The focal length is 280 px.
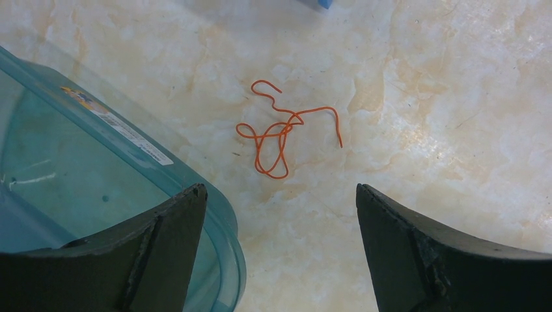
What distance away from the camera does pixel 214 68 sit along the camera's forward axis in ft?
0.88

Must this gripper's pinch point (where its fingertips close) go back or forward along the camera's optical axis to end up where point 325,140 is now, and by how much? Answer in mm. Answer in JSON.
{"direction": "forward", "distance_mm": 112}

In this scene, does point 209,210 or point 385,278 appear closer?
point 385,278

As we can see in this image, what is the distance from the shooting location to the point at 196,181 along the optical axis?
26.6 cm

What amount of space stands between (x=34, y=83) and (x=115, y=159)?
0.12 meters

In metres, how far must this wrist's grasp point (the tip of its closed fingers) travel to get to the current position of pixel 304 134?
0.12

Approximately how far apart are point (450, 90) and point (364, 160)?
91mm

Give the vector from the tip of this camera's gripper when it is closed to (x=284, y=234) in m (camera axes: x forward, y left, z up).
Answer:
(0.139, -0.004, -0.062)

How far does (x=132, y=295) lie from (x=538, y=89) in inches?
11.68

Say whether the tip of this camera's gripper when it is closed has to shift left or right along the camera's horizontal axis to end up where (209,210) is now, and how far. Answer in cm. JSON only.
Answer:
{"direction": "left", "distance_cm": 5.3}

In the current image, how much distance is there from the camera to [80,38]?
0.29m

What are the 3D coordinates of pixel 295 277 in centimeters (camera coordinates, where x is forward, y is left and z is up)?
(29.5, -1.5, -12.9)

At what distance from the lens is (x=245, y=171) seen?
0.28 meters

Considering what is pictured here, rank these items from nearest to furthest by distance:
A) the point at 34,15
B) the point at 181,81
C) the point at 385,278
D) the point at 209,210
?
the point at 385,278
the point at 209,210
the point at 181,81
the point at 34,15

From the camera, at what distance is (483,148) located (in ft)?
0.77

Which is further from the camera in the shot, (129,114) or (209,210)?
(129,114)

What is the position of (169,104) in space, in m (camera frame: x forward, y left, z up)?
(0.286, 0.113, 0.052)

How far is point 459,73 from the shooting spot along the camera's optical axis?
22.8 cm

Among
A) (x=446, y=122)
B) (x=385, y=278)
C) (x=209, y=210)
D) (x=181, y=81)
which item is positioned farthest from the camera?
(x=181, y=81)

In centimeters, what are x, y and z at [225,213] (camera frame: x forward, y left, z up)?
(27.3, 5.3, -5.6)

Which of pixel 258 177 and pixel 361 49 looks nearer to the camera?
pixel 361 49

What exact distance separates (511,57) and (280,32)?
187 millimetres

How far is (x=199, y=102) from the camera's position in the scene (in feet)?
0.92

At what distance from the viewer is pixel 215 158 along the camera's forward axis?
28.7 cm

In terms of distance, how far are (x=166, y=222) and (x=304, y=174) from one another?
0.18 m

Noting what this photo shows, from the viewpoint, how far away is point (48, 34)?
0.983 ft

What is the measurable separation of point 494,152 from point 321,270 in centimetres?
19.0
